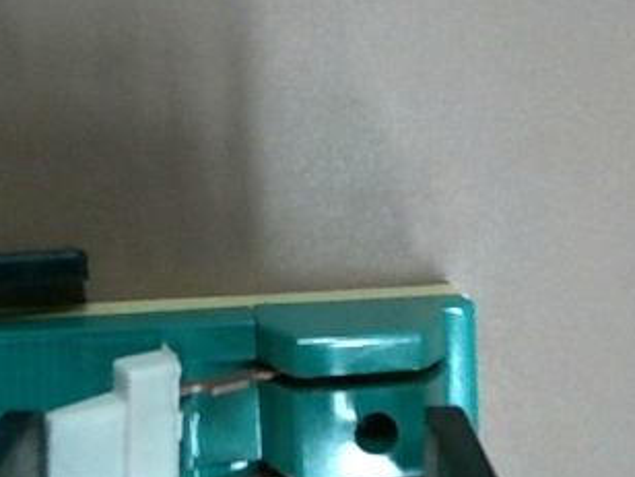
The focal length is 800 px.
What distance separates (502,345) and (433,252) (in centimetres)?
3.1

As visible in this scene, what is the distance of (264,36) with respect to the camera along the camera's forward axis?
0.198 m

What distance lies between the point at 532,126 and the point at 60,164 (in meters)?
0.122

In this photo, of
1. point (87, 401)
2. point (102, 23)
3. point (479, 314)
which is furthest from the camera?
point (479, 314)

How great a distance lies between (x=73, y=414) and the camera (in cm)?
15.8

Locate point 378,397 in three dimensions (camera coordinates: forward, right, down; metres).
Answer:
(0.167, 0.012, 0.032)

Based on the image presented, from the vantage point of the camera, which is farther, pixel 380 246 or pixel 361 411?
pixel 380 246

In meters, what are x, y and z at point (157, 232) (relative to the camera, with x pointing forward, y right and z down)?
(0.201, -0.040, -0.002)

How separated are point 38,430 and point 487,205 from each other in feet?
0.401

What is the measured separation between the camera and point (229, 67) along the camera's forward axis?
0.650 feet

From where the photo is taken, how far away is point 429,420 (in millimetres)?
151

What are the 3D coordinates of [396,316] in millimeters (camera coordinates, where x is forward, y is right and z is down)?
(180, 17, 17)

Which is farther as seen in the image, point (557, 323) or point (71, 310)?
point (557, 323)

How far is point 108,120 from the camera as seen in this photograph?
19.6 cm

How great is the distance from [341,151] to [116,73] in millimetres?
60

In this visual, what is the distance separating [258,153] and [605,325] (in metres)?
0.103

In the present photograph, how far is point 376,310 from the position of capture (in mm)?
186

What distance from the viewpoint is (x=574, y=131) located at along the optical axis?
212 mm

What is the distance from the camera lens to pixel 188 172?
200mm

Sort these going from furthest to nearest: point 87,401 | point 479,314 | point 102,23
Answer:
1. point 479,314
2. point 102,23
3. point 87,401

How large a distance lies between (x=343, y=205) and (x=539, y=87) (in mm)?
60

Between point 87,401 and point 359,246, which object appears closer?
point 87,401

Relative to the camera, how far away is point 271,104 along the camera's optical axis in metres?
0.201
